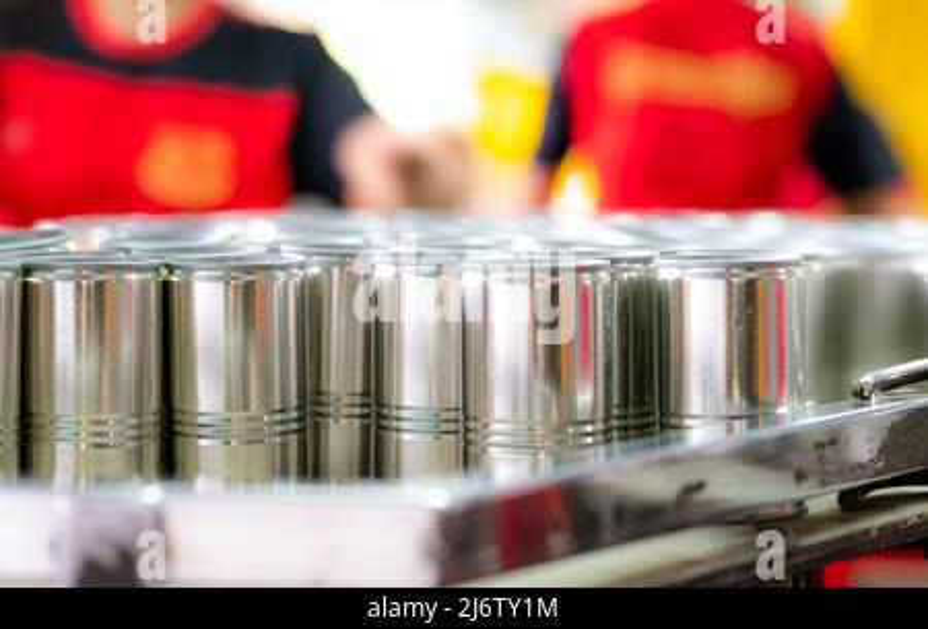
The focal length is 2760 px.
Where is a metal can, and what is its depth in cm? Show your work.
Pixel: (339, 361)
Opposite edges: (335, 248), (341, 481)
Span in pixels = √((341 - 335)² + (481 - 248)²) = 233 px
True span ≈ 8.6 cm
Depth = focal length · true span / span in pixels = 2760 · 8.6 / 233 = 101.9 cm
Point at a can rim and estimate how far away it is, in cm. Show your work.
Pixel: (537, 262)
Opposite edges: (465, 265), (613, 262)
Span in pixels = √((613 - 465)² + (265 - 262)²) = 148 px
True span ≈ 5.3 cm
Depth = focal length · true span / span in pixels = 2760 · 5.3 / 148 = 98.8 cm
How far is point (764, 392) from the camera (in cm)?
100.9
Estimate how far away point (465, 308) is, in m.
0.990
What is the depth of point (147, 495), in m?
0.871
